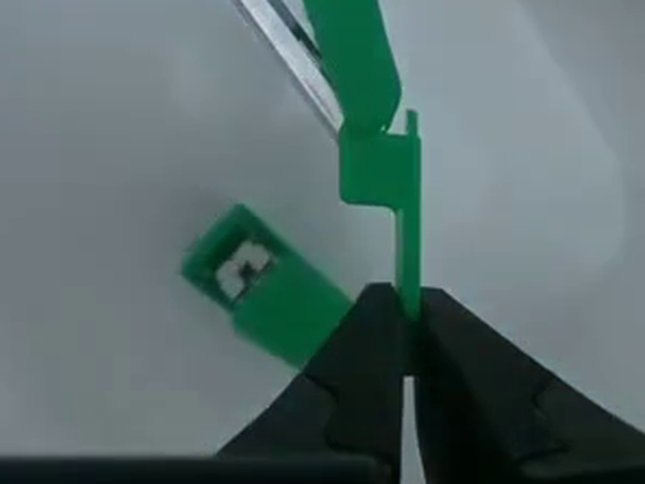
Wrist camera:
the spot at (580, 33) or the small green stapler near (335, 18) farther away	the spot at (580, 33)
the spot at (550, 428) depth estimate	6.5 centimeters
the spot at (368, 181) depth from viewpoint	10.5 centimeters
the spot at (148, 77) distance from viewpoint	14.0 centimeters
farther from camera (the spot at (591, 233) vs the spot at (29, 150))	the spot at (591, 233)
